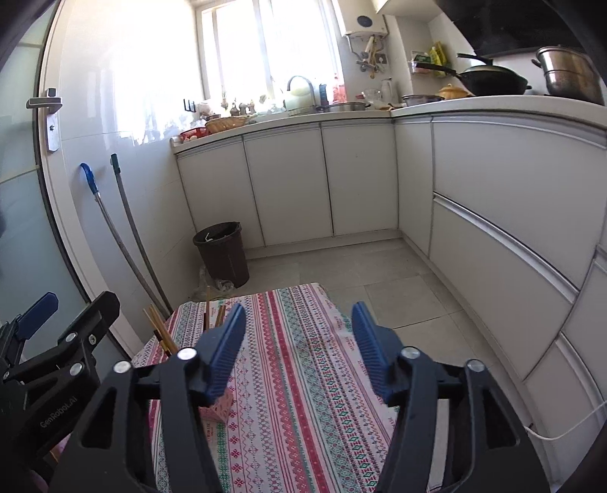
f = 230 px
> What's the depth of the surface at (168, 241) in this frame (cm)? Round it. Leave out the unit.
101
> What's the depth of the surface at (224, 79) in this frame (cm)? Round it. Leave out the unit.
145
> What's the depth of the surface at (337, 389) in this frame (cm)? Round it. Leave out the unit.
37
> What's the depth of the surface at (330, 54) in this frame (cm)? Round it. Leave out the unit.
133
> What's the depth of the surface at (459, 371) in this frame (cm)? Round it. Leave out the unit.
6
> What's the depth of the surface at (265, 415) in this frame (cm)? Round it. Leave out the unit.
34
